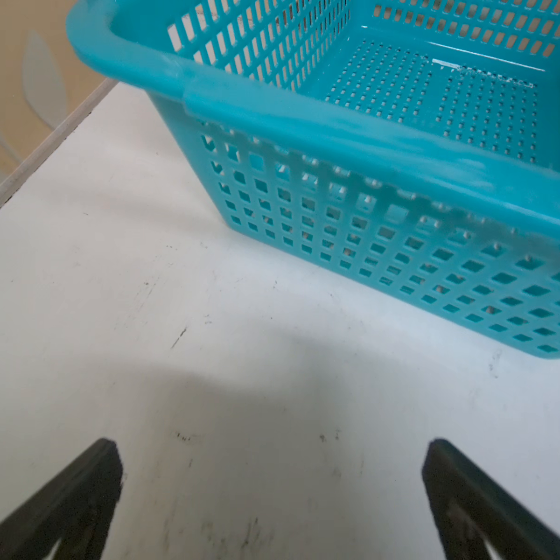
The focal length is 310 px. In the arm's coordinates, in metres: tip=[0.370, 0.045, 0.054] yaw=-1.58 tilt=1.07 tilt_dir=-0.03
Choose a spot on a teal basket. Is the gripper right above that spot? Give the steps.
Teal basket: pixel (432, 160)
Where the gripper would land: (266, 474)
Error right in the image ~ 0.034 m
Error up in the image ~ 0.048 m
Image right, in the arm's axes = (cos(yaw), sin(yaw)) = (cos(-1.58), sin(-1.58)) = (-0.009, -1.000)
Image up, in the arm's axes = (-sin(yaw), cos(yaw)) = (1.000, -0.009)
Move = error right * image right + error up * image up = 0.034 * (-0.009, -1.000) + 0.048 * (1.000, -0.009) = (0.048, -0.034) m
New position = tip + move = (0.370, 0.045) + (0.048, -0.034) = (0.418, 0.011) m
Length of the move = sqrt(0.048**2 + (-0.034)**2) = 0.059 m
Lined up (within 0.02 m)? 0.059 >= 0.02, so no
